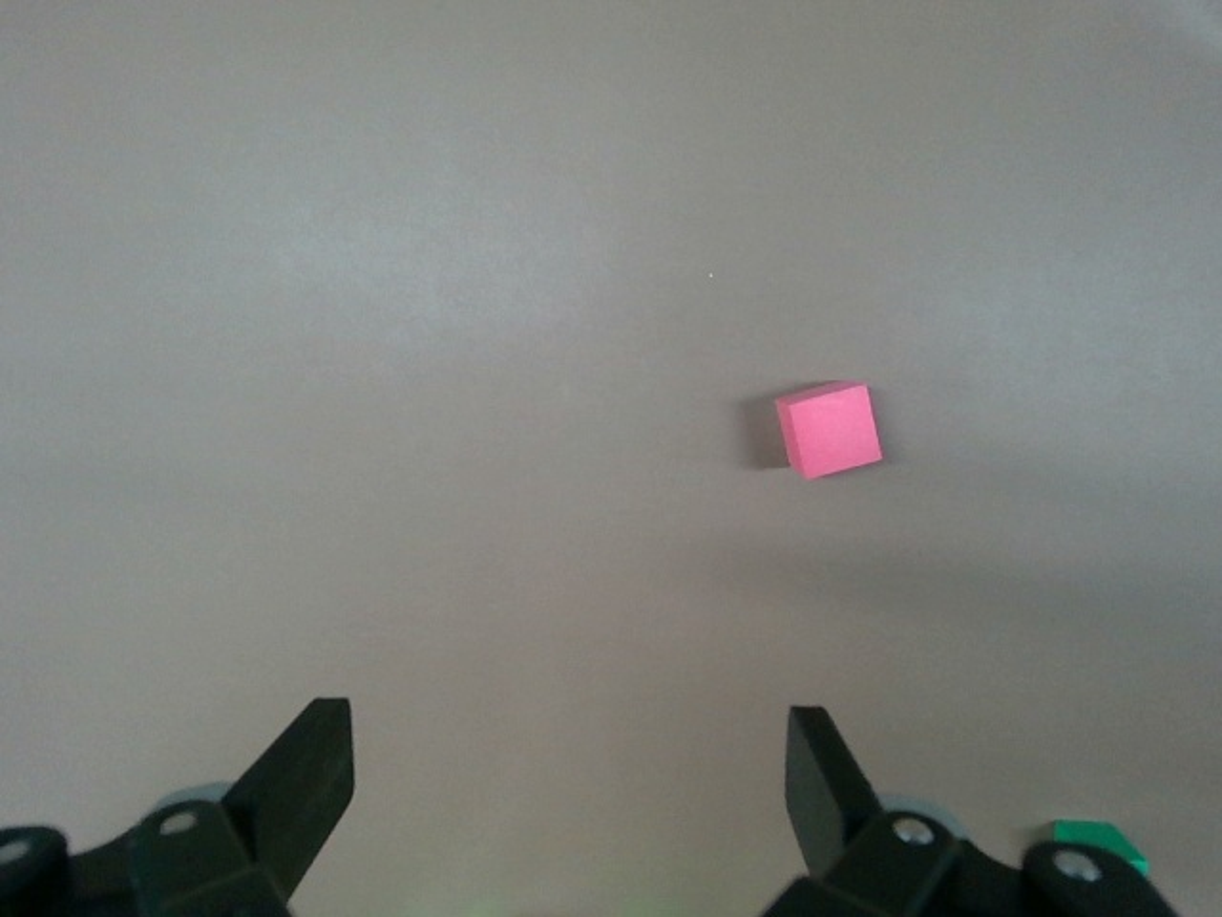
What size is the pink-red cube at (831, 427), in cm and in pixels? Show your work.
Actual size ≈ 6.6 cm
Edge pixels: (785, 438), (873, 419)
Size in pixels = √((873 - 785)² + (438 - 419)²) = 90 px
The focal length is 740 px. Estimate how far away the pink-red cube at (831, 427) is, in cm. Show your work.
Depth = focal length × actual size / size in pixels = 740 × 6.6 / 90 = 54.3 cm
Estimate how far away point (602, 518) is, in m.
0.64
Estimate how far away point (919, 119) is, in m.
0.57
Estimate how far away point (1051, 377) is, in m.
0.60
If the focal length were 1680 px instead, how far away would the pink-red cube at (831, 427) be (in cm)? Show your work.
Depth = focal length × actual size / size in pixels = 1680 × 6.6 / 90 = 123.2 cm
